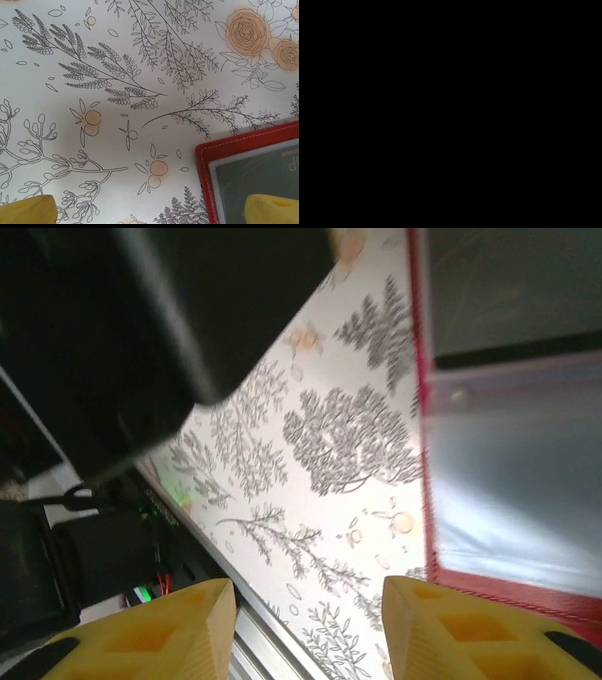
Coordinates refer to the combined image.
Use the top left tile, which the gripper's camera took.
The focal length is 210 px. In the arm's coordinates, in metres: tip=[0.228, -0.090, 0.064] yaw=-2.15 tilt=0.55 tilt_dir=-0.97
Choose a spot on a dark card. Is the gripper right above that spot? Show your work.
Dark card: at (272, 177)
Where the gripper would land: (140, 179)
Gap right in the picture ≈ 0.098 m
Gap up in the picture ≈ -0.003 m
Picture right, in the arm's axes = (cos(yaw), sin(yaw)) = (cos(-2.15), sin(-2.15)) = (-0.547, -0.837)
Picture up, in the arm's axes = (-sin(yaw), cos(yaw)) = (0.837, -0.547)
Move = gap right · picture right + gap up · picture up = 0.098 · (-0.547, -0.837) + (-0.003) · (0.837, -0.547) = (-0.056, -0.080) m
Goal = tip + move = (0.228, -0.090) + (-0.056, -0.080) = (0.172, -0.170) m
Distance to move = √((-0.056)² + (-0.080)²) = 0.098 m
Lined up (within 0.02 m)? 0.098 ≥ 0.02, so no
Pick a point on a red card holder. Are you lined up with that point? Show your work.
Red card holder: at (258, 140)
Where the gripper would land: (140, 179)
Gap right in the picture ≈ 0.089 m
Gap up in the picture ≈ 0.026 m
Picture right, in the arm's axes = (cos(yaw), sin(yaw)) = (cos(-2.15), sin(-2.15)) = (-0.547, -0.837)
Picture up, in the arm's axes = (-sin(yaw), cos(yaw)) = (0.837, -0.547)
Move = gap right · picture right + gap up · picture up = 0.089 · (-0.547, -0.837) + 0.026 · (0.837, -0.547) = (-0.027, -0.089) m
Goal = tip + move = (0.228, -0.090) + (-0.027, -0.089) = (0.201, -0.179) m
Distance to move = √((-0.027)² + (-0.089)²) = 0.093 m
Lined up (within 0.02 m)? 0.093 ≥ 0.02, so no
